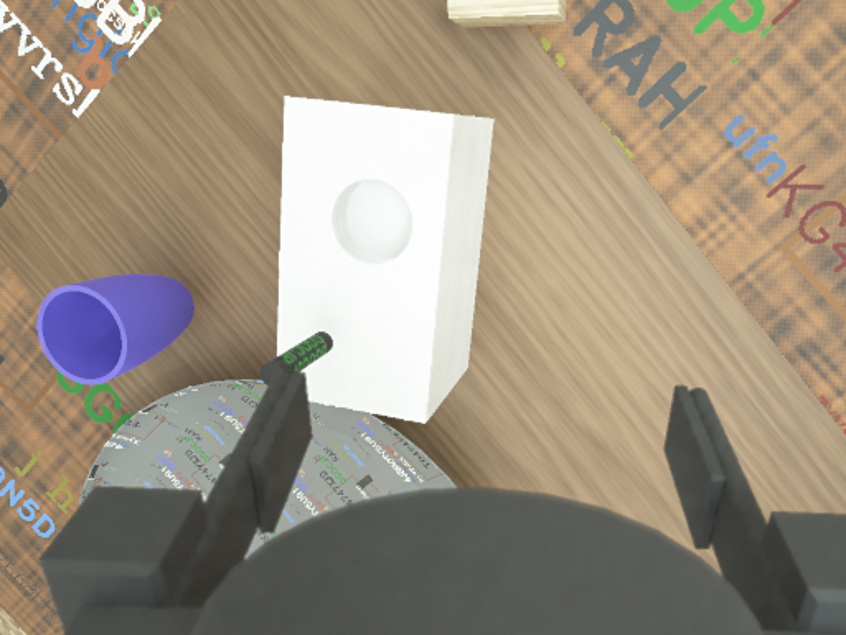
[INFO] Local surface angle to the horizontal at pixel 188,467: 0 degrees
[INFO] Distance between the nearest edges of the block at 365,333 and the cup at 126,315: 3.1 inches
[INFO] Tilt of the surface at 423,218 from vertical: 90 degrees
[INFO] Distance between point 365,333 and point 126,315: 4.8 inches
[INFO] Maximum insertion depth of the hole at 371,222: 0.6 inches
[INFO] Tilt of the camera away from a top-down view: 23 degrees
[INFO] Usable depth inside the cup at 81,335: 2.4 inches
